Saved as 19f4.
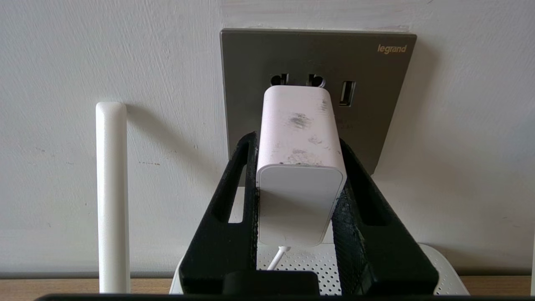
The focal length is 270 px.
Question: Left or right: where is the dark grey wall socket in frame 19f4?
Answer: right

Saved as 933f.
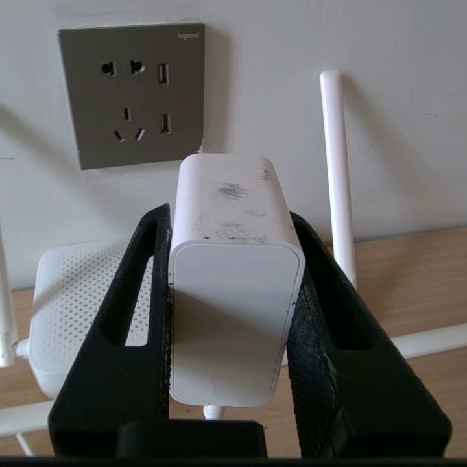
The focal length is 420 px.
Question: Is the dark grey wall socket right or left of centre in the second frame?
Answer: left

